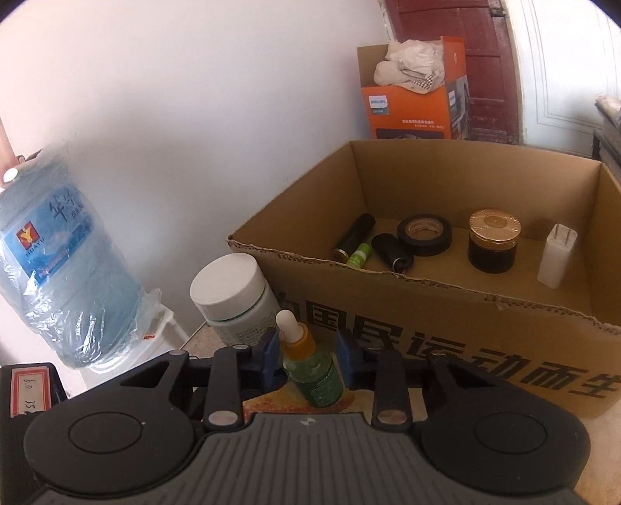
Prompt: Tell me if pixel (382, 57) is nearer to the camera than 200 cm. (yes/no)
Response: Yes

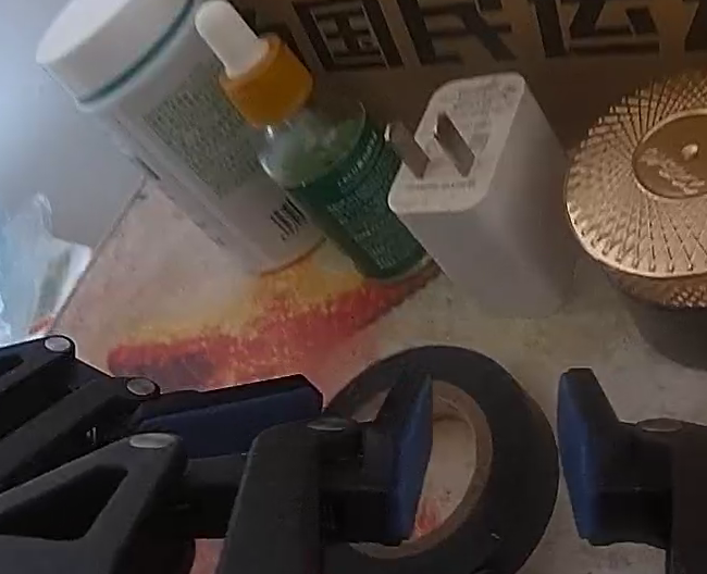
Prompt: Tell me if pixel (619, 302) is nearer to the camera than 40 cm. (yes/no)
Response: Yes

